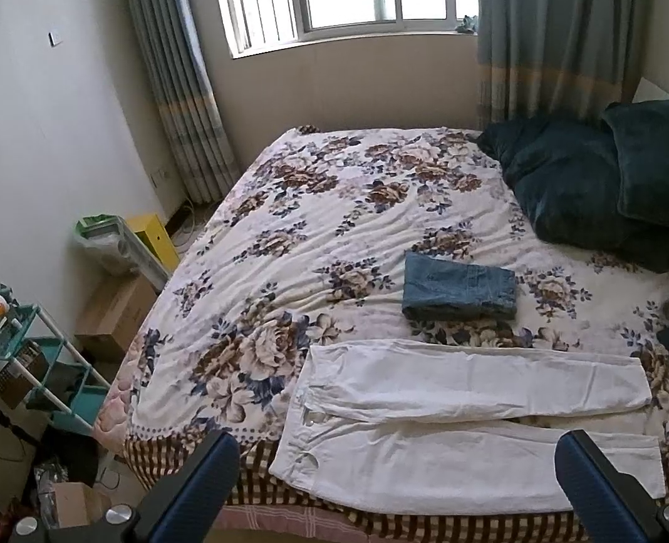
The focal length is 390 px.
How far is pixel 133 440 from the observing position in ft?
2.682

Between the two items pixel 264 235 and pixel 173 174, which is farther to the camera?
pixel 173 174

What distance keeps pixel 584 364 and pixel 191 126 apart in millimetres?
2344

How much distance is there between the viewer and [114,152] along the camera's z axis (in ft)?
6.172

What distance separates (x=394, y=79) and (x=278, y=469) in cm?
193.0

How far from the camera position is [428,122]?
2.019 metres

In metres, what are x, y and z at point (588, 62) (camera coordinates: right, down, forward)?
(1.210, -1.128, 1.431)

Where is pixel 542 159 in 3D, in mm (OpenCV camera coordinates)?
(715, -424, 1188)

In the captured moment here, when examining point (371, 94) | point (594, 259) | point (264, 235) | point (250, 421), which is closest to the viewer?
point (250, 421)

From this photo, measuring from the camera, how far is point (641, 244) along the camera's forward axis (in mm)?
943

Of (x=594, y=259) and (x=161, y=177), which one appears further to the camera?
(x=161, y=177)

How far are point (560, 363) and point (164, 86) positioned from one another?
2.417m

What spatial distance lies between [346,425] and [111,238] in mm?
1450

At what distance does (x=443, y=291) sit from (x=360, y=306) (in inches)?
8.84

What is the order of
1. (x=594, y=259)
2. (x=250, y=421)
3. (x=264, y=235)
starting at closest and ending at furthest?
(x=250, y=421) < (x=594, y=259) < (x=264, y=235)

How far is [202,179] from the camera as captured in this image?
7.896ft

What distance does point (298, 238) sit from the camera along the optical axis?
130.6cm

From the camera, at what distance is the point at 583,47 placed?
140.4 centimetres

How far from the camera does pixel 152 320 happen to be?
1159mm

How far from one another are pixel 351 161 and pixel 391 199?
372 millimetres

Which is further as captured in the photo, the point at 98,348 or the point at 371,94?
the point at 371,94

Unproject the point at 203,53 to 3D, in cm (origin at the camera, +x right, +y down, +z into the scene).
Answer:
(-83.6, -133.9, 198.7)

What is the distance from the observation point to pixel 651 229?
3.008 feet
